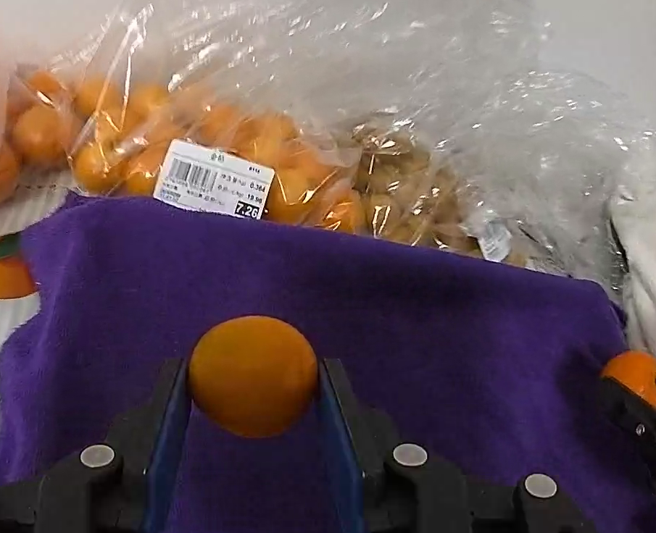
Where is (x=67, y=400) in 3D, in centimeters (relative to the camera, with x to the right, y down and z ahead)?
(-8.7, 4.7, 12.9)

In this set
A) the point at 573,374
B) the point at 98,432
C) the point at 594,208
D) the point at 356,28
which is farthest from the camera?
the point at 594,208

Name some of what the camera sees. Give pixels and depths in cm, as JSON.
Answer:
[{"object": "small orange", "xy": [252, 376], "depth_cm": 10.7}]

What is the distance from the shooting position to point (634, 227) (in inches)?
13.84

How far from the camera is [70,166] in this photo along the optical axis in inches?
8.24

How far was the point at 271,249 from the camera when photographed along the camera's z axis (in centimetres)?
19.9

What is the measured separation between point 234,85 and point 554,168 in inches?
10.30

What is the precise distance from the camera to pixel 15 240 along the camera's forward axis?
0.602ft

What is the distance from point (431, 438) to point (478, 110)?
0.209m

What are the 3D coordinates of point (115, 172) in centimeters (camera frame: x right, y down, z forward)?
(-10.9, -4.9, 21.0)

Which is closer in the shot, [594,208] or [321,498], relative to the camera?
[321,498]

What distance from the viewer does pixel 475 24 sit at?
0.853 feet

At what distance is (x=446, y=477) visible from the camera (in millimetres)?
72

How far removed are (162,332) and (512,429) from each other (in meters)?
0.192

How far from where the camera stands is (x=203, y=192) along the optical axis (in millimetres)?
219

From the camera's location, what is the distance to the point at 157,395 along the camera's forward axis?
0.302ft

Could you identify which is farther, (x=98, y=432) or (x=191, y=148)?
(x=191, y=148)

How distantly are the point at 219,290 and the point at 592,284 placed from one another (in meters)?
0.254
